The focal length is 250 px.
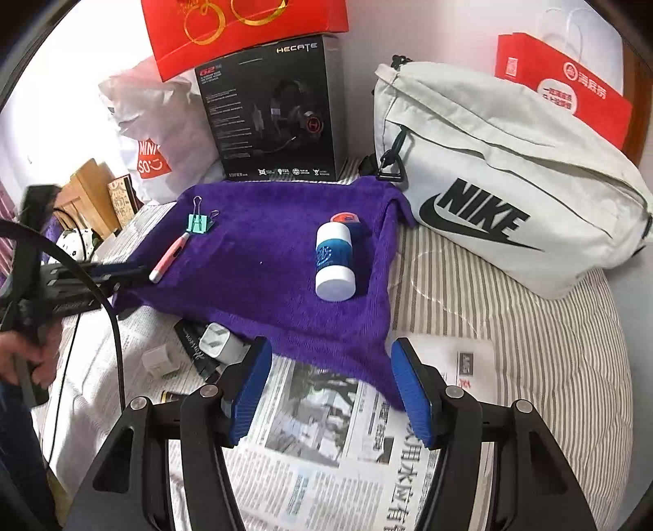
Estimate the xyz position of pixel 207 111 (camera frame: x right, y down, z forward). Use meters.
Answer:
(-0.202, -0.272, 0.307)

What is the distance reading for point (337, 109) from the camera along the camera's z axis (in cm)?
31.7

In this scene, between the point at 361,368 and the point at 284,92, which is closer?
the point at 361,368

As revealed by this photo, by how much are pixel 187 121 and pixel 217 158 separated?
0.330ft

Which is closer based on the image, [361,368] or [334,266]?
[361,368]

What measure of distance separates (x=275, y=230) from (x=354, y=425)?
0.240m

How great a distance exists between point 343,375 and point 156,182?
17.55 inches

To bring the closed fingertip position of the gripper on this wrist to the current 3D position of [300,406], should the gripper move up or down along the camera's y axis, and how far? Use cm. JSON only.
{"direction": "down", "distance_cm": 6.7}

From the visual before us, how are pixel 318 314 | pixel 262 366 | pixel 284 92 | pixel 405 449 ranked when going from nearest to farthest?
1. pixel 262 366
2. pixel 405 449
3. pixel 318 314
4. pixel 284 92

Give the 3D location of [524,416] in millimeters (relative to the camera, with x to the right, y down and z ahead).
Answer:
(63, 45, 55)

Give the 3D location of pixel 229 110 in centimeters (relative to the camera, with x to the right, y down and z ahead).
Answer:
(-15.8, -26.1, 30.3)

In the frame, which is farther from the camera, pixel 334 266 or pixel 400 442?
pixel 334 266

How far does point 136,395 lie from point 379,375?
0.825 ft

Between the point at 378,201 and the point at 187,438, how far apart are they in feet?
0.945

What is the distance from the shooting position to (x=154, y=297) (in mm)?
226

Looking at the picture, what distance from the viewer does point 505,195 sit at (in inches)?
7.23

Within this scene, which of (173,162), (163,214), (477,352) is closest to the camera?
(477,352)

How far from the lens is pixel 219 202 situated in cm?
35.5

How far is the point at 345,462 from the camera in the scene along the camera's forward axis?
0.497 feet

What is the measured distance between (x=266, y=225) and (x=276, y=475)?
0.284 metres

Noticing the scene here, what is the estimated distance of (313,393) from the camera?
18.9cm

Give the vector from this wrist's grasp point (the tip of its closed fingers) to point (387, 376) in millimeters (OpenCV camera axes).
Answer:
(38, 31, 33)

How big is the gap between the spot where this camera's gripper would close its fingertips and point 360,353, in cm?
4.6

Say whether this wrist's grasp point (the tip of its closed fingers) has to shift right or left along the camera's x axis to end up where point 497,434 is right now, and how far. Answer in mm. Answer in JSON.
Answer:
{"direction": "right", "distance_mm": 55}

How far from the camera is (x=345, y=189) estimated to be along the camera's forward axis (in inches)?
11.88

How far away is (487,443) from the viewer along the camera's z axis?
0.139 m

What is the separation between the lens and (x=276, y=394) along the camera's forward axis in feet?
0.627
